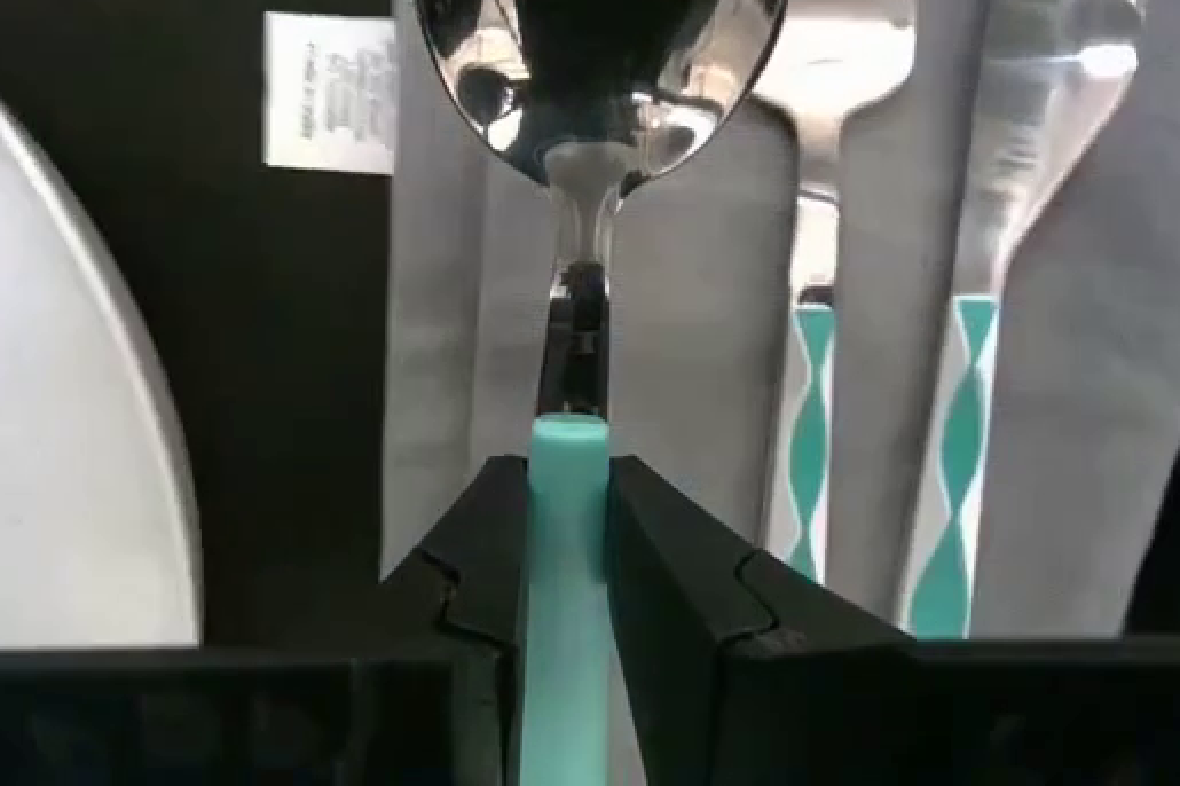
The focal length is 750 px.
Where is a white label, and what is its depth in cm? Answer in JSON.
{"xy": [326, 81], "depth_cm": 12.7}
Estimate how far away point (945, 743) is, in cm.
3.8
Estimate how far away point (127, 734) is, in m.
0.03
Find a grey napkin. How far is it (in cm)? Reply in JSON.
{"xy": [699, 305], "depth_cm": 12.1}
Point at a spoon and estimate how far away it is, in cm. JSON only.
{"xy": [596, 53], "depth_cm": 9.5}
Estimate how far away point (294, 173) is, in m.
0.13
